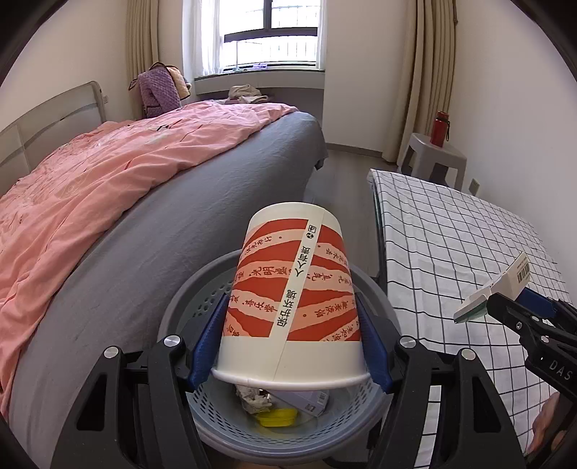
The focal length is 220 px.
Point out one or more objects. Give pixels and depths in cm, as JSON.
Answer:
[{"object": "grey trash basket", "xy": [375, 289], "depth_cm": 24.8}, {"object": "inverted paper cup", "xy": [292, 289], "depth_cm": 8.1}]

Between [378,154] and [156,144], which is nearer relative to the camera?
[156,144]

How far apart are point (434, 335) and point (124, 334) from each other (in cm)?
37.7

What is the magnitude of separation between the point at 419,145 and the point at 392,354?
3.678 ft

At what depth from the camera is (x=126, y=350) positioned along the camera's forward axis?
0.183 meters

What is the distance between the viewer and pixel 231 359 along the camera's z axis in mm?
72

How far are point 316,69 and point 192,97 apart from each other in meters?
1.373

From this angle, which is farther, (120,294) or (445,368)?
(120,294)

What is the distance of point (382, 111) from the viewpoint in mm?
1534

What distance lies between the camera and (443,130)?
79.3cm

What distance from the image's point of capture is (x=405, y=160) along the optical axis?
1.050 m

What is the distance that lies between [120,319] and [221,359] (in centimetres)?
22.0

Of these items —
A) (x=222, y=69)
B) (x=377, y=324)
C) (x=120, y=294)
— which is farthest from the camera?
(x=222, y=69)

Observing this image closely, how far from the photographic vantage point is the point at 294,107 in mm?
1018

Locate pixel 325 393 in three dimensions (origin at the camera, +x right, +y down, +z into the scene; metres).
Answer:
(0.067, 0.279, 0.350)

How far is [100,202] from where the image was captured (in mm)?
278

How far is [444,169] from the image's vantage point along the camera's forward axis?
984 mm

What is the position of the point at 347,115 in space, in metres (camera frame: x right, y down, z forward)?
(0.507, -1.152, 1.668)
